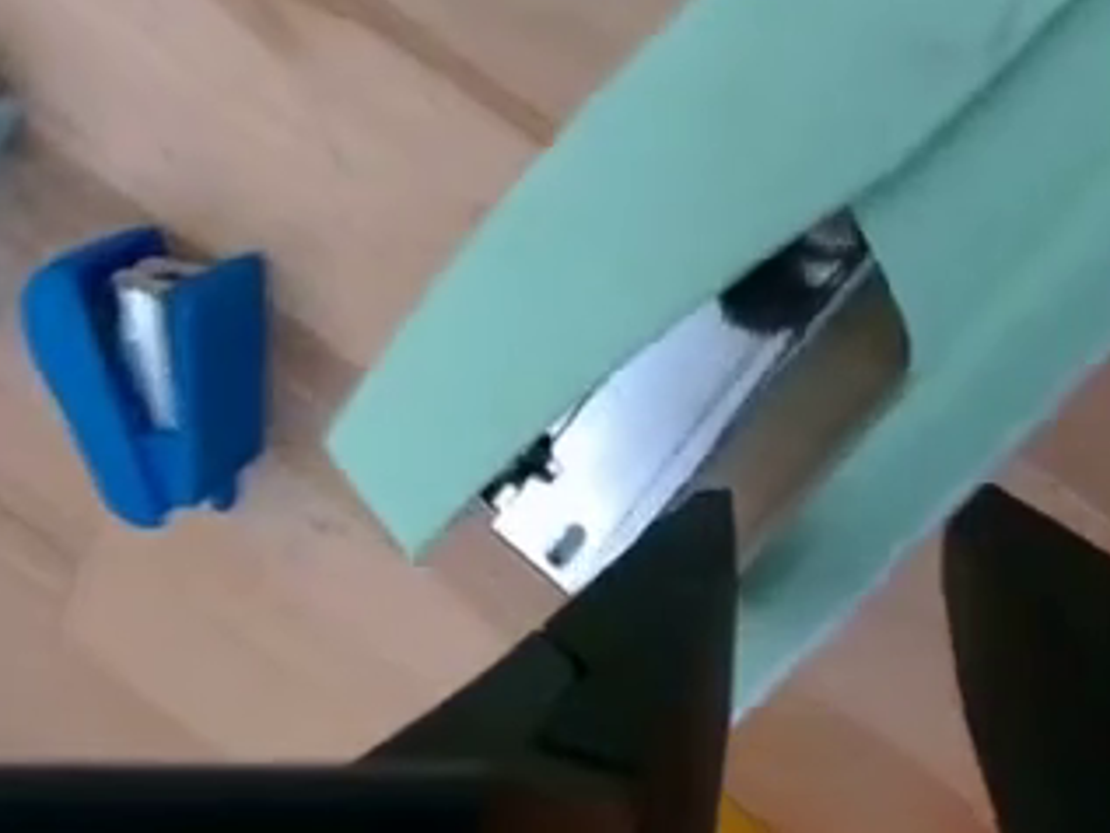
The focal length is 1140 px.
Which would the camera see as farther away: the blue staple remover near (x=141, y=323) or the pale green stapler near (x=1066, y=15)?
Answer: blue staple remover
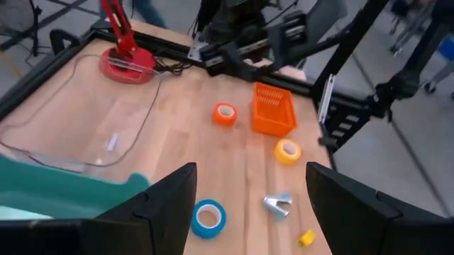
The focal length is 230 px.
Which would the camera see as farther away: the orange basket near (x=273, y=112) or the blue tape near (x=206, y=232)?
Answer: orange basket
